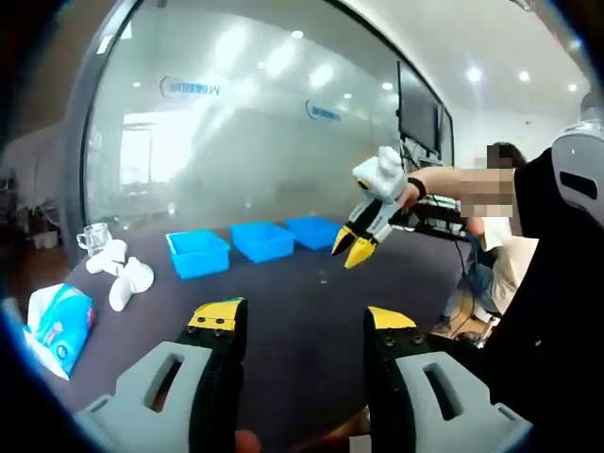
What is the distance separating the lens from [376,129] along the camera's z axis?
47.64 inches

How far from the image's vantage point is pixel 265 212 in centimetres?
82.7

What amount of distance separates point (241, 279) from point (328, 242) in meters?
0.27

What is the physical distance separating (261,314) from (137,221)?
0.59m

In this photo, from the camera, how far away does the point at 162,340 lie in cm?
16.1

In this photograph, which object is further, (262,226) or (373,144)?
(373,144)

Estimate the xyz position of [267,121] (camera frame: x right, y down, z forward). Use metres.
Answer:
(-0.165, -0.391, 0.742)

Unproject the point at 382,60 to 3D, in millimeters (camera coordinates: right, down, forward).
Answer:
(603, -1258, 1166)

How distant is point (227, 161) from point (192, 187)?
0.535 feet

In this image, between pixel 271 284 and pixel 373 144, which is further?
pixel 373 144

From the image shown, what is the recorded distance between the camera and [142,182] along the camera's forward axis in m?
0.49

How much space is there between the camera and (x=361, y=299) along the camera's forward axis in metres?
0.30

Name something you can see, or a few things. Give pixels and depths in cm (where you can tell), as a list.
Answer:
- glass wall (236, 123)
- bins (198, 253): 32.8 cm

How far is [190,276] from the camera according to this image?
1.059ft

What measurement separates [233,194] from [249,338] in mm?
607

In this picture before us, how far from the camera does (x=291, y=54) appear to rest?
718mm

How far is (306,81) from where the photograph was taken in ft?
2.65

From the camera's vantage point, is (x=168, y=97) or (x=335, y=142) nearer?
(x=168, y=97)
